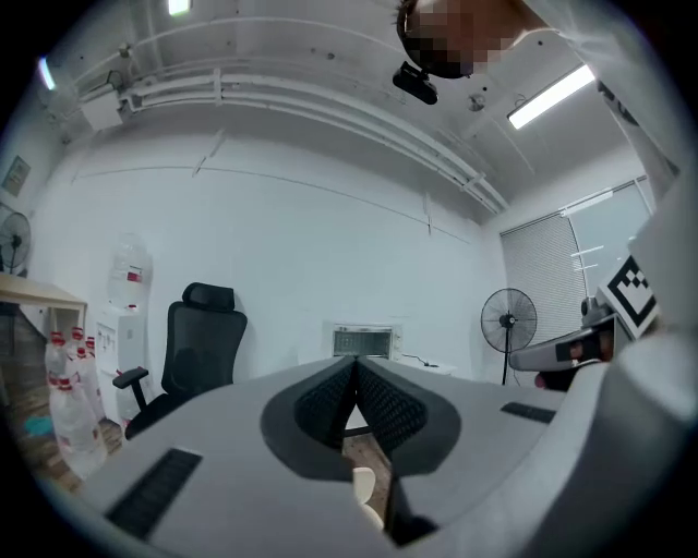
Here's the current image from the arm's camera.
Measured from the camera, point (x=256, y=176) is 118.9 centimetres away.
Measured from the camera, point (x=253, y=235) is 110.4 centimetres away.
Measured from the camera, point (x=450, y=136) is 153.9 centimetres away.
Measured from the camera, point (x=305, y=293) is 117.3 centimetres away.
